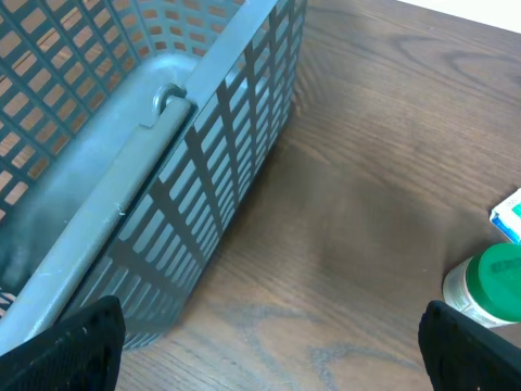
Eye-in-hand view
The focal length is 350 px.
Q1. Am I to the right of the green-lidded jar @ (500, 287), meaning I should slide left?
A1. No

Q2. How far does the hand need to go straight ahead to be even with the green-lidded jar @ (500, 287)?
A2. Looks like 6.4 in.

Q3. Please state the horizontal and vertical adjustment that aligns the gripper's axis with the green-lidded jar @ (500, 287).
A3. The gripper should go 7.7 in to the right and 5.1 in down.

